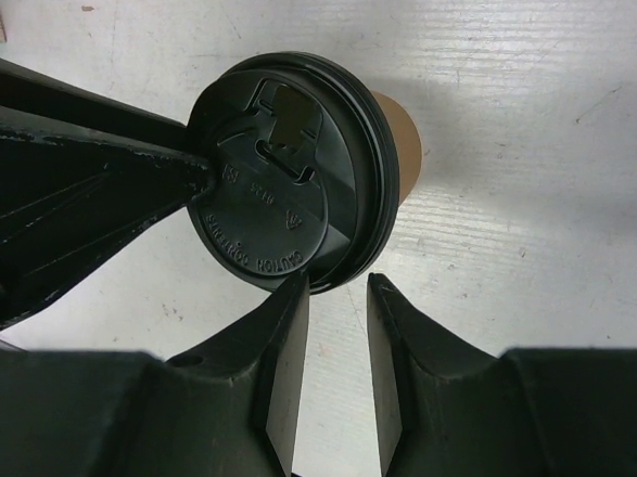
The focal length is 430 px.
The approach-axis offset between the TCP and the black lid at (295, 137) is 3 centimetres.
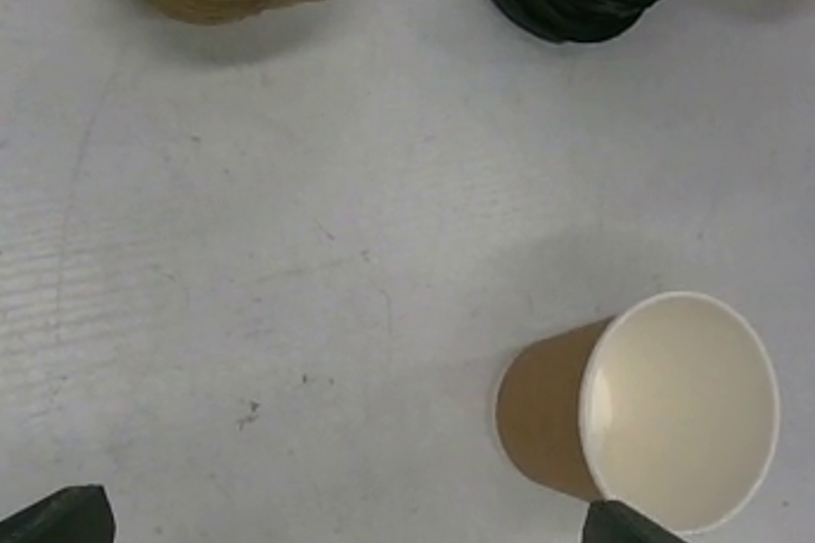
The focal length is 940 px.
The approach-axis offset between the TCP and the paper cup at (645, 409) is 19 centimetres.
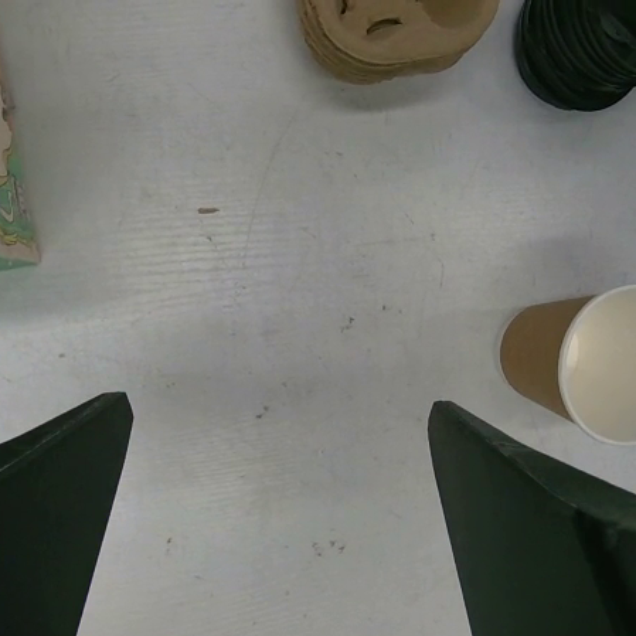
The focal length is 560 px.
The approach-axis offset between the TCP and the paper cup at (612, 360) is 15 centimetres.
